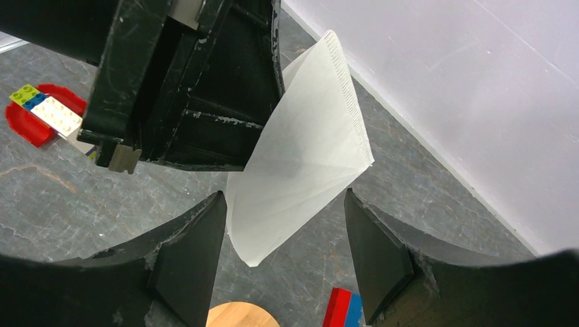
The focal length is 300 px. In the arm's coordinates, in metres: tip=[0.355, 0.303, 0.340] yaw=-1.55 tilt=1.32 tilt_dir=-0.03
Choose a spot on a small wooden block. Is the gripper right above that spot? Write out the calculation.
Small wooden block: pixel (234, 313)
Where the gripper would land: (277, 208)
Offset right in the picture: about -0.011 m
Offset up in the picture: about -0.064 m
Picture right, in the arm's axes = (cos(yaw), sin(yaw)) = (cos(-1.55), sin(-1.55)) = (0.021, -1.000)
Picture up, in the arm's axes = (-sin(yaw), cos(yaw)) = (1.000, 0.021)
Move = offset right * picture right + offset up * picture up = -0.011 * (0.021, -1.000) + (-0.064) * (1.000, 0.021) = (-0.064, 0.010) m
New position = tip + move = (0.355, 0.303) + (-0.064, 0.010) = (0.291, 0.313) m
Distance to move = sqrt((-0.064)^2 + 0.010^2) = 0.065 m
Lined up (within 0.02 m)? 0.065 >= 0.02, so no
